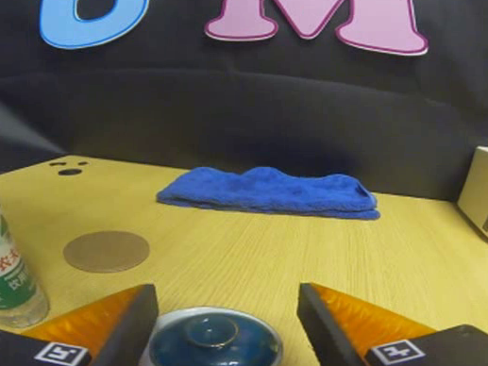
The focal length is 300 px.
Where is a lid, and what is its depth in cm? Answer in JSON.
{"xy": [213, 347], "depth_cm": 13.3}
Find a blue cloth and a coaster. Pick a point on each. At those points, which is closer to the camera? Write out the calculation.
Blue cloth: pixel (271, 191), depth: about 49.2 cm
Coaster: pixel (107, 250), depth: about 32.4 cm
Depths: 32.4 < 49.2
Closer: coaster
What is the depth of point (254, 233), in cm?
38.9
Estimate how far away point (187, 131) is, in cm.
57.7
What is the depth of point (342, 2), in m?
0.389
